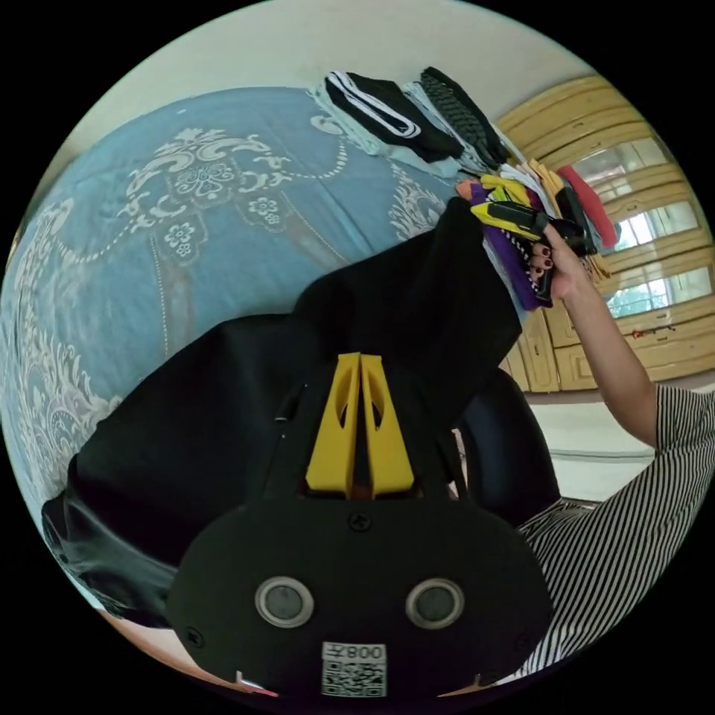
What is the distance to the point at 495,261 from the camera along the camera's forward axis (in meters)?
0.616

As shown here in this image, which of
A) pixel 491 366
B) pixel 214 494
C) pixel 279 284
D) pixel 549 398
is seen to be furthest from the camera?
pixel 549 398

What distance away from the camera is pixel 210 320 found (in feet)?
0.799

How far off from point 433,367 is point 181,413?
0.399m

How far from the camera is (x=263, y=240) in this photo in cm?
28.3

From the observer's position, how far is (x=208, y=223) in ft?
0.799

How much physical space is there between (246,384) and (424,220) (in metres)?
0.557

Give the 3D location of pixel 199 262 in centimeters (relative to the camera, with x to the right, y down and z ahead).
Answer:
(-24.5, -15.5, 23.7)

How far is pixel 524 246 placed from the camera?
0.541 meters

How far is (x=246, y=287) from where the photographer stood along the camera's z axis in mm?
269

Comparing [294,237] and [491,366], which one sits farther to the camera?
[491,366]

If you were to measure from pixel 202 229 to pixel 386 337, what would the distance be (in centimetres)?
35.9

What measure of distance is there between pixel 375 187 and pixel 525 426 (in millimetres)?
721

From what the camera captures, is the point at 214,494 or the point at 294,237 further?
the point at 294,237

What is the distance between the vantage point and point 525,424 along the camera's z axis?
0.444 metres

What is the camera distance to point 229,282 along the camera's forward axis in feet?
0.846

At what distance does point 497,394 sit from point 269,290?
573 mm

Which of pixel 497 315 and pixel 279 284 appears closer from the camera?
pixel 279 284

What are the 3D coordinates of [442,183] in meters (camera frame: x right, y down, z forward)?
(0.296, -0.659, 0.555)

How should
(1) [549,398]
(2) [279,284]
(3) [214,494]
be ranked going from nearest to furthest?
1. (3) [214,494]
2. (2) [279,284]
3. (1) [549,398]

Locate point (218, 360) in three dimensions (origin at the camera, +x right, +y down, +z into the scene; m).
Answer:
(-0.175, -0.006, 0.222)

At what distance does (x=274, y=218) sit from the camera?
29.4 centimetres

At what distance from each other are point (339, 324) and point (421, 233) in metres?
0.355
